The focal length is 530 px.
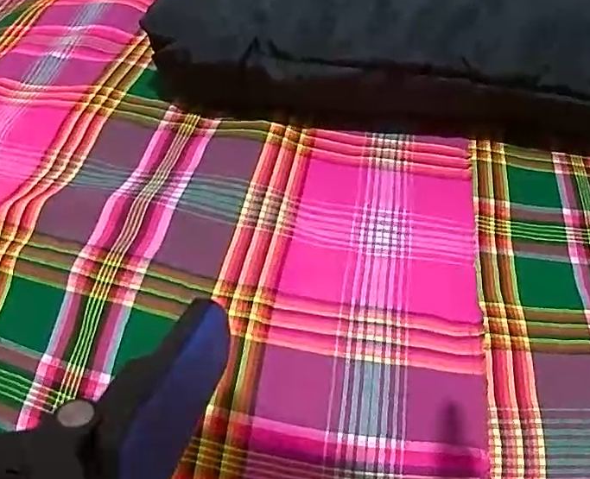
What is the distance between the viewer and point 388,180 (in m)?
0.309

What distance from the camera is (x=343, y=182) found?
1.011 feet

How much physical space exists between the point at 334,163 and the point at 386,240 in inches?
2.53

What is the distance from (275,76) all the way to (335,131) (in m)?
0.060

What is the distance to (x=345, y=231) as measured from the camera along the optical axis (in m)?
0.282

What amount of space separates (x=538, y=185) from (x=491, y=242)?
2.49 inches

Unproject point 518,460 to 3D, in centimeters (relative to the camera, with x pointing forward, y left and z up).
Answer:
(20.0, -8.9, -9.9)

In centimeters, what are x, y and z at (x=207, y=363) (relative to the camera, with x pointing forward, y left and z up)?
(11.0, 1.9, -2.6)

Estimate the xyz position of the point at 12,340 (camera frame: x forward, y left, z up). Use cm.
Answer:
(23.2, 14.0, -5.3)

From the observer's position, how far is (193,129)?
1.084ft

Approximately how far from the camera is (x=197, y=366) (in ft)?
0.344

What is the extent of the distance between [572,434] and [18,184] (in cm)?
32.4

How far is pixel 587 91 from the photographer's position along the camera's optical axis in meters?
0.281

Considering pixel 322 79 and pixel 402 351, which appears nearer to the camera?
pixel 402 351

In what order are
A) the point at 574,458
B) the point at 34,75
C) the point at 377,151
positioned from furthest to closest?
the point at 34,75 → the point at 377,151 → the point at 574,458

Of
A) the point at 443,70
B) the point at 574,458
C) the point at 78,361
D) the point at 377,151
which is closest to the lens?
the point at 574,458

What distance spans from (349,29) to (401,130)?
0.079m

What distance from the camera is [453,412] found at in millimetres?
216

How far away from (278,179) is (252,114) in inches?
2.39

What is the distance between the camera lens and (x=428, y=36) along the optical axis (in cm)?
28.5

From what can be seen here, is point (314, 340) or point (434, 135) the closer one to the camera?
point (314, 340)

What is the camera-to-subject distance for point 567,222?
0.950 feet

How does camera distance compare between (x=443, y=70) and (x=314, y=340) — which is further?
(x=443, y=70)
